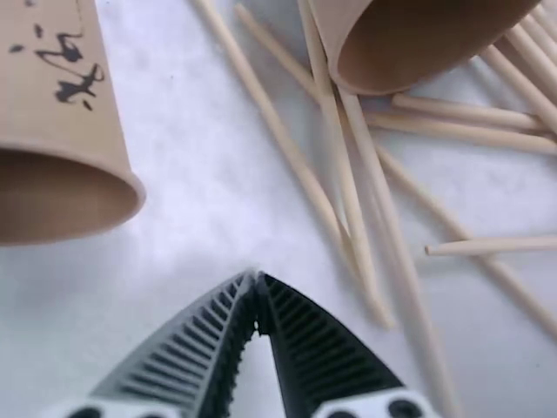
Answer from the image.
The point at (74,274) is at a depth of 14 centimeters.
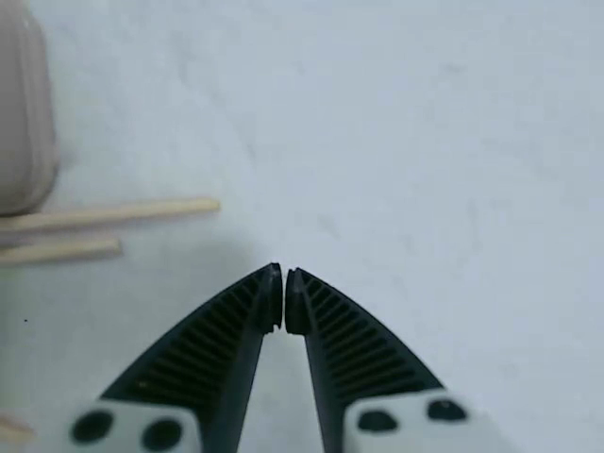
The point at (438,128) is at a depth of 15 centimeters.
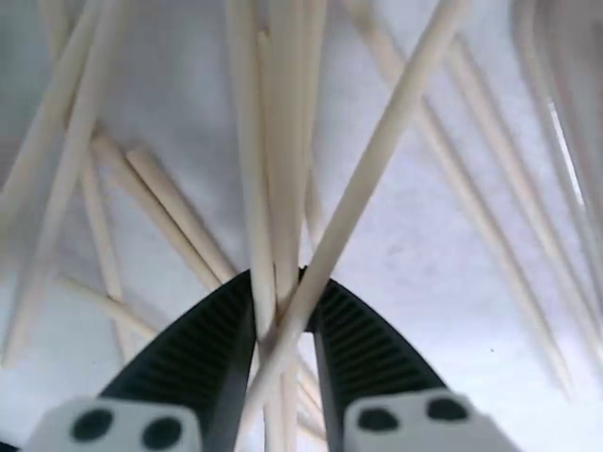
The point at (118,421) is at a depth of 7 centimeters.
